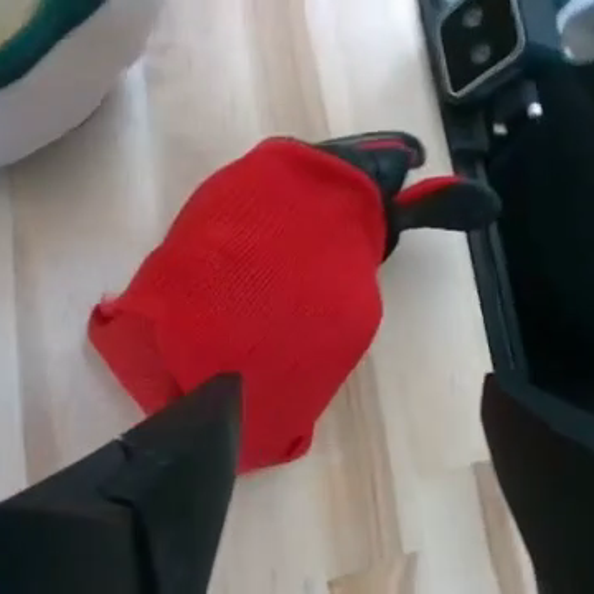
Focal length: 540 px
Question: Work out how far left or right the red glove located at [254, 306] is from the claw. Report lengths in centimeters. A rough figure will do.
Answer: left: 3

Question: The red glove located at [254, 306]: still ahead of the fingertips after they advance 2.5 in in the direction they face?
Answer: no

